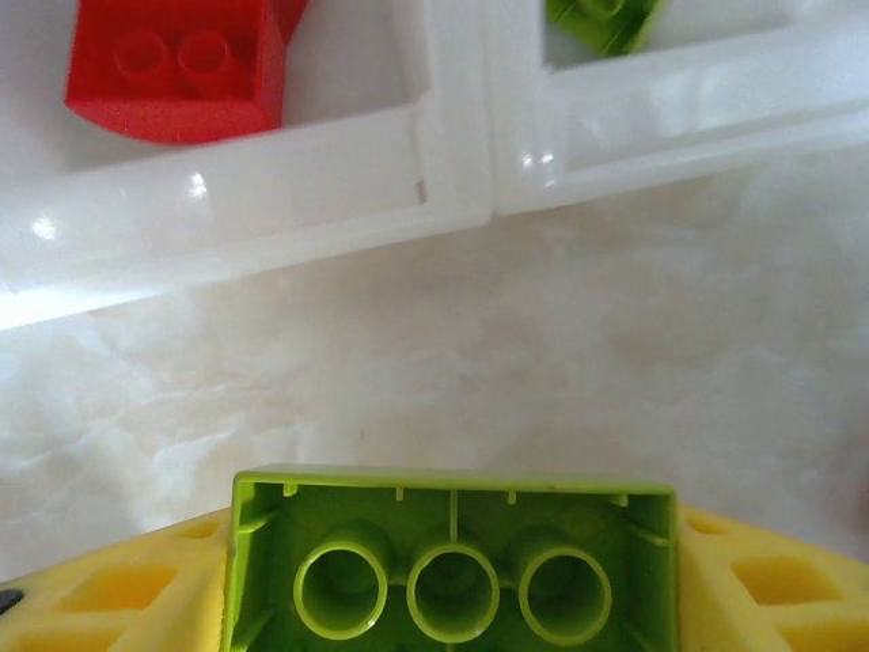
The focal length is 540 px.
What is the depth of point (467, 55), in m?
0.095
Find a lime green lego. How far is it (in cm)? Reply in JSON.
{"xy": [357, 560], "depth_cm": 8.2}
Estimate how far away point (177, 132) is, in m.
0.141
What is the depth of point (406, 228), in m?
0.116
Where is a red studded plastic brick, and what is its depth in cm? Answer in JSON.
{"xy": [164, 71], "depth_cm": 13.3}
